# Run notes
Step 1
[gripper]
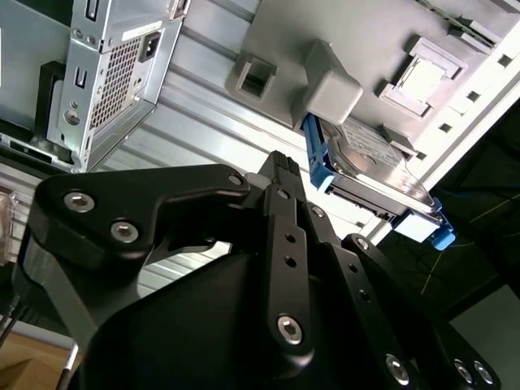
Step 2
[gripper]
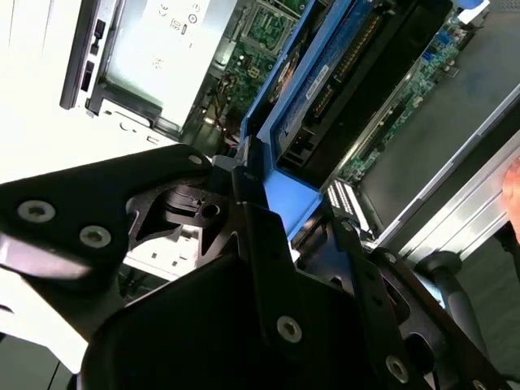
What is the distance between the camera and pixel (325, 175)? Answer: 5.4 inches
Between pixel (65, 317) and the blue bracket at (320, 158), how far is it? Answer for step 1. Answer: 7.4 inches
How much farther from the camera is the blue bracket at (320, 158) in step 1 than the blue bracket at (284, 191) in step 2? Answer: 3.7 inches
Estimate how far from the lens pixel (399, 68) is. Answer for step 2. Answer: 4.6 inches
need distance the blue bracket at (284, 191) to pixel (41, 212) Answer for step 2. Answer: 3.5 inches
